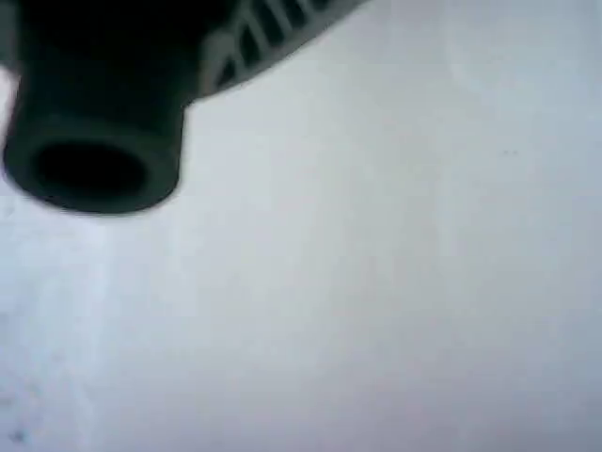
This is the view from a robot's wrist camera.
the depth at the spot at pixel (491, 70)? 212 millimeters
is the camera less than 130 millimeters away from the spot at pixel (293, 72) No
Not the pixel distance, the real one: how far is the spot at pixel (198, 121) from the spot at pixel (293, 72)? 57 millimeters
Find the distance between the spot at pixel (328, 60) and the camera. 217 millimeters
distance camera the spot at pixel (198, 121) 229 millimeters
